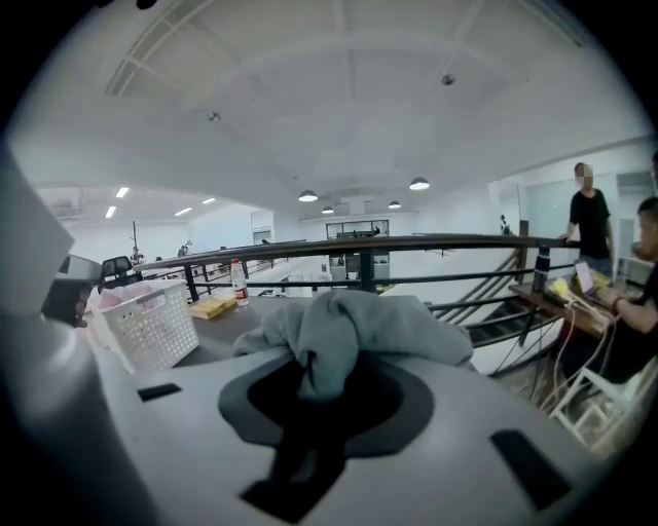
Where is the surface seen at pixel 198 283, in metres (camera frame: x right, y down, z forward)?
(-1.089, 0.137, 1.072)

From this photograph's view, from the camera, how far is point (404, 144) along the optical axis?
3172mm

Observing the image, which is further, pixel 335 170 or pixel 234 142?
pixel 335 170

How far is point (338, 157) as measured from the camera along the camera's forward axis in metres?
3.952

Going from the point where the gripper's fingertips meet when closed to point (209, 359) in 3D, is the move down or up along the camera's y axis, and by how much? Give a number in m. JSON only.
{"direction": "down", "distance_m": 0.206}

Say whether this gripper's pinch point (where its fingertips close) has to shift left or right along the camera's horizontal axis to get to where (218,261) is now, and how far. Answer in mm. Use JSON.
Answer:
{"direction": "left", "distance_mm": 765}

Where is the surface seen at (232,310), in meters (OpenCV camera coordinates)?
(-0.452, 0.207, 0.646)

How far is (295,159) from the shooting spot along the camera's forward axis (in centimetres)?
390.2

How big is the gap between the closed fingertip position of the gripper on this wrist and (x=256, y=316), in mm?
598

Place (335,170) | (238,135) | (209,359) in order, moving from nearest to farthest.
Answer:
1. (209,359)
2. (238,135)
3. (335,170)

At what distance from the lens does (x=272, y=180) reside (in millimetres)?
4487

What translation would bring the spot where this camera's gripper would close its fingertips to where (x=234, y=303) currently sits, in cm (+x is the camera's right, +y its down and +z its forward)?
(-48.4, 13.9, 61.8)

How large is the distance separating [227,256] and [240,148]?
368.2 centimetres

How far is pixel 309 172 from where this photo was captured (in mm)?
4640

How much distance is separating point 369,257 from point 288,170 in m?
4.932

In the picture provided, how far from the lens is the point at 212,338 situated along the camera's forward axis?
1.408 ft

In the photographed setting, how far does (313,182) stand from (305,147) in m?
1.884

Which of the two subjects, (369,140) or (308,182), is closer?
(369,140)

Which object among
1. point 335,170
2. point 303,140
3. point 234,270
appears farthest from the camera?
point 335,170

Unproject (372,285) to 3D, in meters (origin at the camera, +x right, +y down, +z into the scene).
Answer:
(0.233, 0.100, 0.818)

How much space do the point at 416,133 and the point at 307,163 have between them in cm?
308.7

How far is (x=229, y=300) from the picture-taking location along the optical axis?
0.702 m

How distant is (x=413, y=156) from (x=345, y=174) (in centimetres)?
223.6

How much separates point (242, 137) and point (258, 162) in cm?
96.6

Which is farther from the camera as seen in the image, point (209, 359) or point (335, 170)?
point (335, 170)

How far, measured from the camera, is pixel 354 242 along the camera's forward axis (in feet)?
2.516

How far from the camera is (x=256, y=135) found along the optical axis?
106.89 inches
